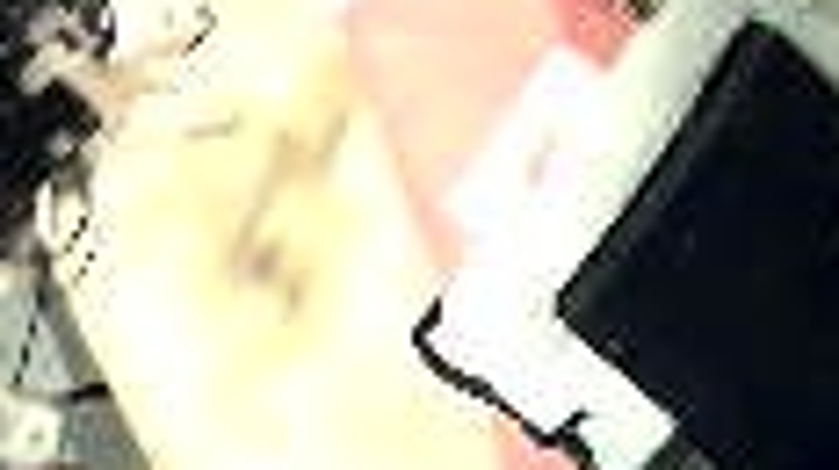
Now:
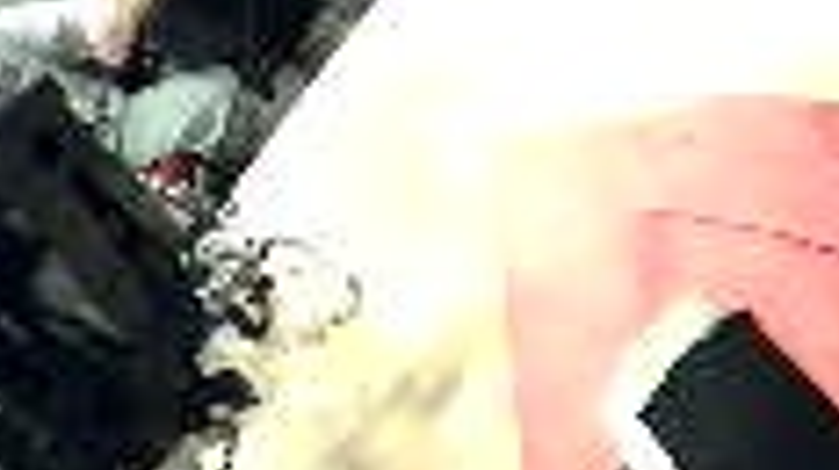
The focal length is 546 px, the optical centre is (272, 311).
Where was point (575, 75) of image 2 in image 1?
out of view
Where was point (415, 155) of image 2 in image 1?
out of view
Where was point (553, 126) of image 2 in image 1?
out of view
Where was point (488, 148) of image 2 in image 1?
out of view
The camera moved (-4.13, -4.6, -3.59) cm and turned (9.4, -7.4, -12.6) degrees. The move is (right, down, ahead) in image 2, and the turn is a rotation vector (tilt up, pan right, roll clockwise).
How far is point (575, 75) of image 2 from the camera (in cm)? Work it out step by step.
In image 1: out of view, so can't triangulate
Depth by eye ≈ 31.6 cm
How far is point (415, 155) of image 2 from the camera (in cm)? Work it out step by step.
In image 1: out of view, so can't triangulate
Depth by eye ≈ 41.6 cm
